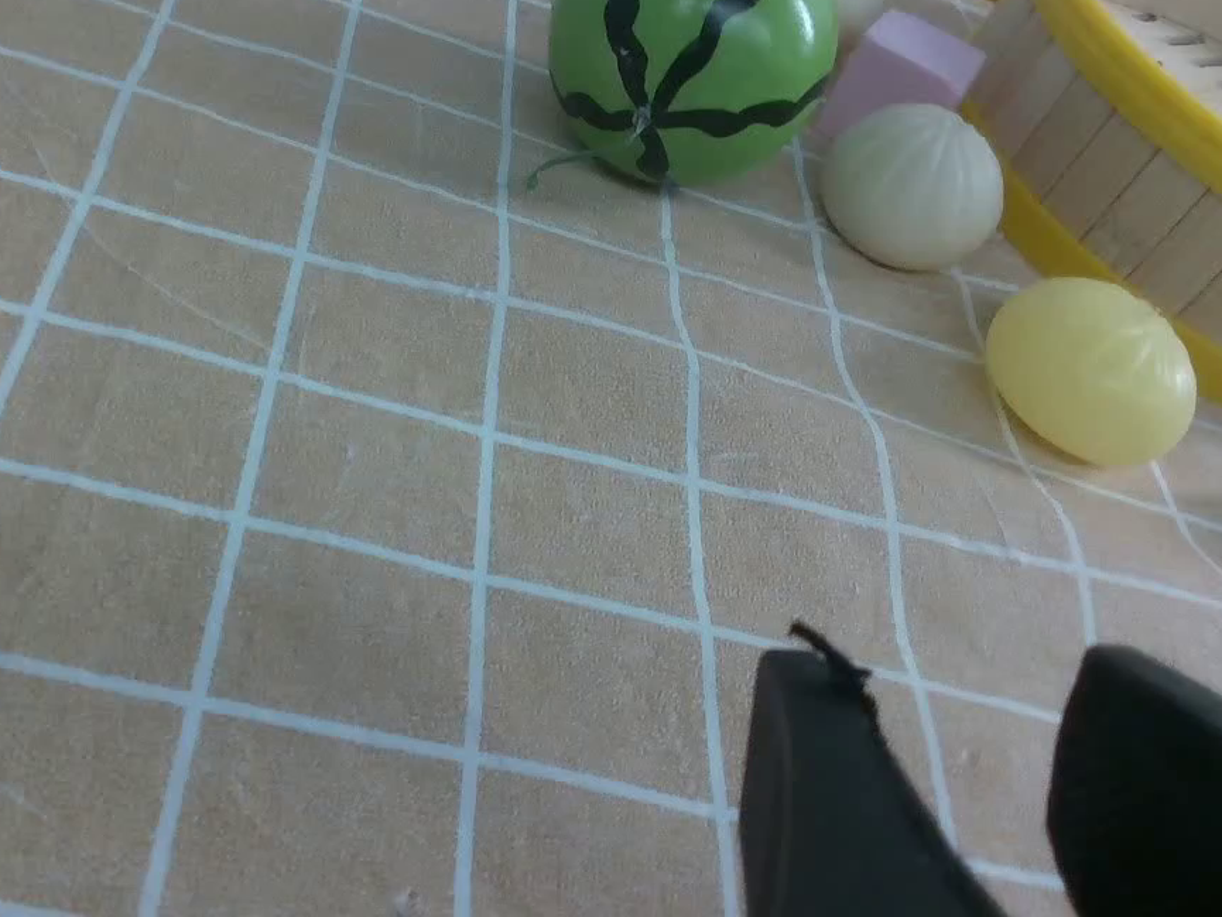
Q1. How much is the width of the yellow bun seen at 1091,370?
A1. Around 54 mm.

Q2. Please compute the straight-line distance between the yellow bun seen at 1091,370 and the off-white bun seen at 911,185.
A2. Around 74 mm.

